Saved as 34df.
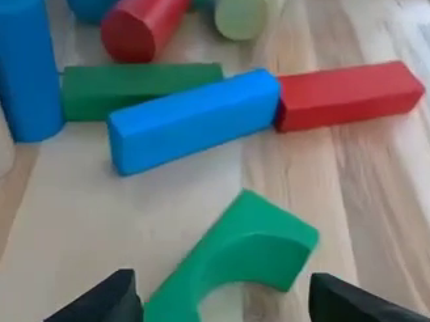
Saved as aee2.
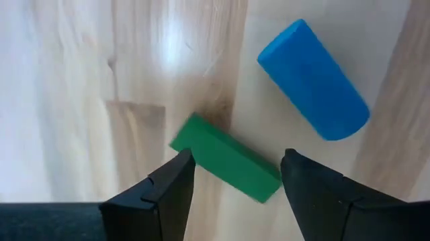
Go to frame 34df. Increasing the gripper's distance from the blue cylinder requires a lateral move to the right.
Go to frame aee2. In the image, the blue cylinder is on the right.
